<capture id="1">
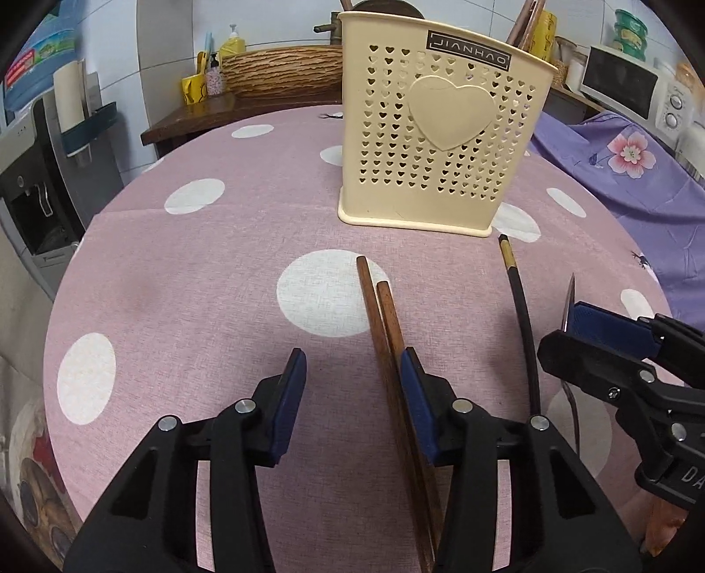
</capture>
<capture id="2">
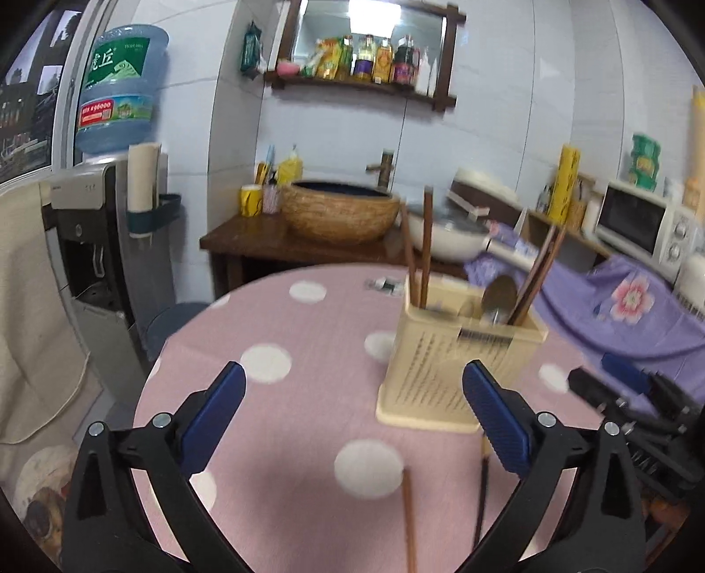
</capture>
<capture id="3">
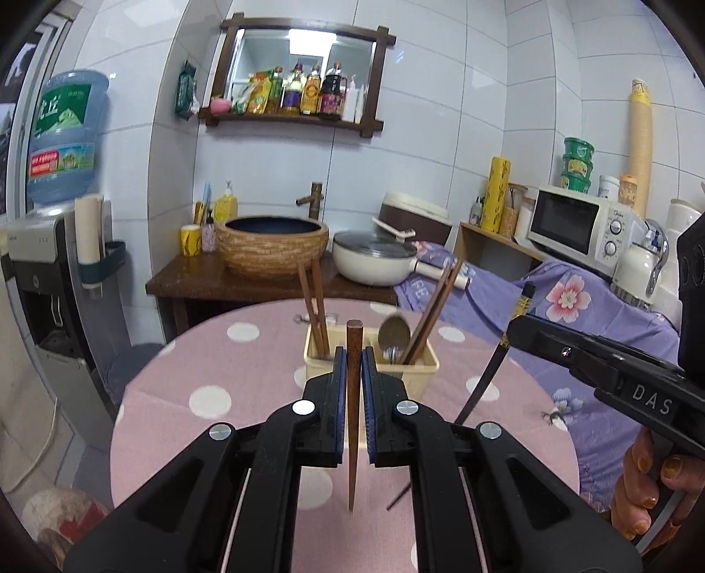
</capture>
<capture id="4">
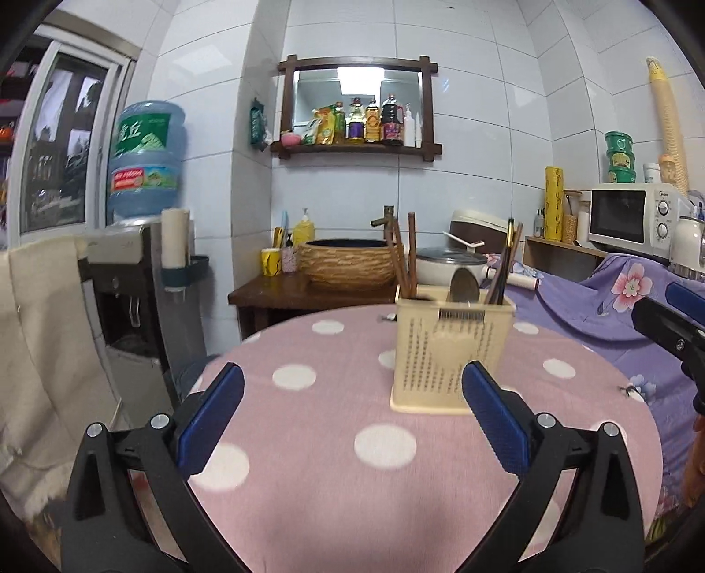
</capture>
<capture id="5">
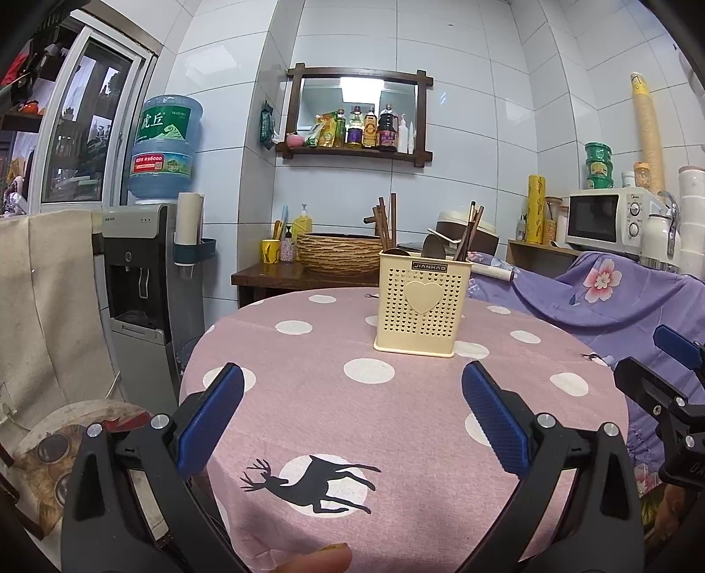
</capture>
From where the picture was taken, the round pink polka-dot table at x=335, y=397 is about thirty centimetres away.
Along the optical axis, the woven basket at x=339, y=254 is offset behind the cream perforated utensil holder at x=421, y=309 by fifty-three centimetres.
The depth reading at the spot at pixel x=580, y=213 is eighty-three centimetres.
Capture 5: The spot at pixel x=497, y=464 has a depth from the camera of eighteen centimetres.
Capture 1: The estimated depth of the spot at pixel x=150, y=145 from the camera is fifty-four centimetres.
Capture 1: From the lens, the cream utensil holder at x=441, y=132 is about fifteen centimetres away.
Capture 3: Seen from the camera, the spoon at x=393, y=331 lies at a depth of thirty centimetres.
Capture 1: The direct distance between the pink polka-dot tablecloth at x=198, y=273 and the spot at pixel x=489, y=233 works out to twenty-three centimetres.
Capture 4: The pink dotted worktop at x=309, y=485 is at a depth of twenty-one centimetres.
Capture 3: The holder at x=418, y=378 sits twenty-seven centimetres from the camera.
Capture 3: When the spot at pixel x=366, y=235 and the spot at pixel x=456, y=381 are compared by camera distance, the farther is the spot at pixel x=366, y=235.
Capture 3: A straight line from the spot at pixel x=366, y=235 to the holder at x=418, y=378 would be seventy-two centimetres long.
